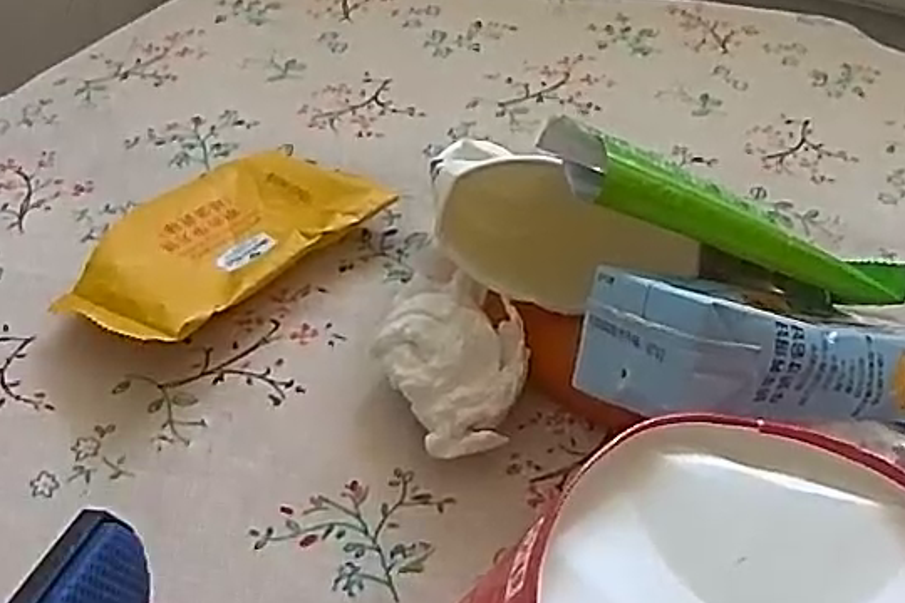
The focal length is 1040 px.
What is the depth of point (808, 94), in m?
0.523
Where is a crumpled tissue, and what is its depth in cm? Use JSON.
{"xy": [444, 365], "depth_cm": 30.6}
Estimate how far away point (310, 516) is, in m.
0.283
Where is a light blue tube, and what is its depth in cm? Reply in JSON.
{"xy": [771, 374], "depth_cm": 24.9}
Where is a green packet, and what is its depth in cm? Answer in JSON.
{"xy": [721, 231], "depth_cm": 28.1}
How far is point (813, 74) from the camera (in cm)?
54.4
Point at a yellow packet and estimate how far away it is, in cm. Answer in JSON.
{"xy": [218, 240], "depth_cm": 34.7}
